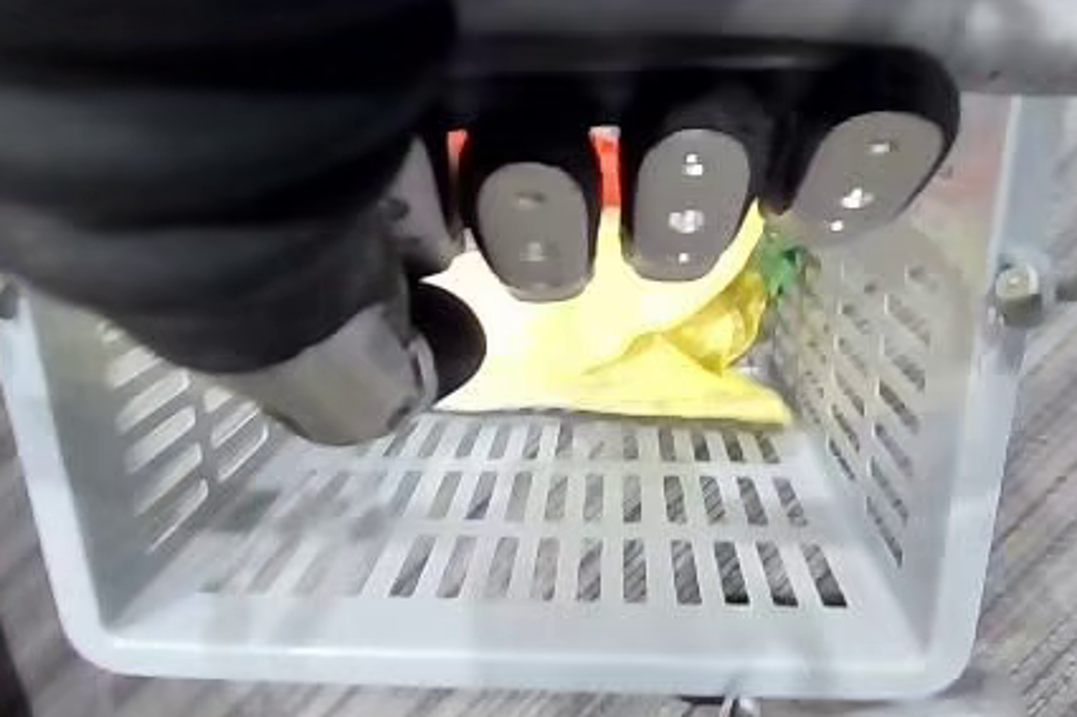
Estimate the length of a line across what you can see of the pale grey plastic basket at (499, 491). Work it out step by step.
Actual size ≈ 30.0 cm
Edges: (55, 587), (1013, 382)
Size in pixels = sqrt((1013 - 55)^2 + (587 - 382)^2) = 980 px
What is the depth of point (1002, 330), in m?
0.190
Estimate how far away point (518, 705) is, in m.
0.631
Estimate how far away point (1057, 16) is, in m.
0.074
